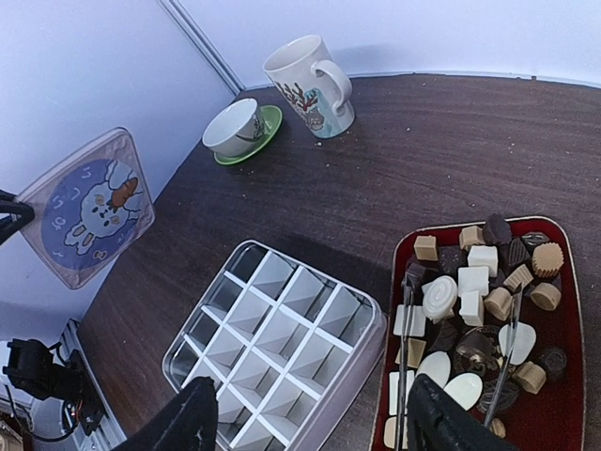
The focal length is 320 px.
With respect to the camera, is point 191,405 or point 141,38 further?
point 141,38

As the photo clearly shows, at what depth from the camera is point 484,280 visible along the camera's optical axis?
0.237 m

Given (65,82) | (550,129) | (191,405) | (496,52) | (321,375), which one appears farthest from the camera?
(65,82)

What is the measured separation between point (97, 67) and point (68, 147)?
0.184 m

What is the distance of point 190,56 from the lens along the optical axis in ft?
2.274

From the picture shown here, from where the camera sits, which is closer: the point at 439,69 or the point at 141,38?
the point at 439,69

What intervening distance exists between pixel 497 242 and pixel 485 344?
0.291ft

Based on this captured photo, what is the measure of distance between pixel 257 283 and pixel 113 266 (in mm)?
457

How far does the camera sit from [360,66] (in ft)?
1.790

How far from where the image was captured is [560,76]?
326 mm

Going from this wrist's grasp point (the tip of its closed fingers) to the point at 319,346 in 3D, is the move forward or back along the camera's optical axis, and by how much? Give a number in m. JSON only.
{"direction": "forward", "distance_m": 0.172}

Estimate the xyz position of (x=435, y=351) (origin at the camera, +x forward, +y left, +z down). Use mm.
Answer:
(227, -104, 103)

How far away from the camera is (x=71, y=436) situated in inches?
14.77

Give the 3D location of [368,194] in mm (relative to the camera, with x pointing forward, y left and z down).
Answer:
(377, -76, -36)

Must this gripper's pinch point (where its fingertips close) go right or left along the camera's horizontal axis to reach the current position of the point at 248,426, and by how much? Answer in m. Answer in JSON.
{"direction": "left", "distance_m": 0.049}

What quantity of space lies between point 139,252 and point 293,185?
345 mm

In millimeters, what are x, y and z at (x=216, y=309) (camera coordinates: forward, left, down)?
(328, 96, 93)

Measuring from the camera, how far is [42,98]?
1.493ft

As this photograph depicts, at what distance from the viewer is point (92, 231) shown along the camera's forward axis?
1.152 feet

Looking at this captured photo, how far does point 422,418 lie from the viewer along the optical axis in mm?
76

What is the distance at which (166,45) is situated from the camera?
0.638 metres

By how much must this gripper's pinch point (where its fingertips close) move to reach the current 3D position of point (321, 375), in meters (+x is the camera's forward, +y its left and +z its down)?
(0.177, -0.013, 0.084)

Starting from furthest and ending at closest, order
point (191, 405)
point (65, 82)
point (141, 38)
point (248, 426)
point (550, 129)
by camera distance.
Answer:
point (141, 38) → point (65, 82) → point (550, 129) → point (248, 426) → point (191, 405)

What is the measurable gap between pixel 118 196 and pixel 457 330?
16.49 inches

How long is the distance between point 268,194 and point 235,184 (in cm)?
8.8

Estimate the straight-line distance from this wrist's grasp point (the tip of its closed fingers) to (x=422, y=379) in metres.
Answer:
0.035
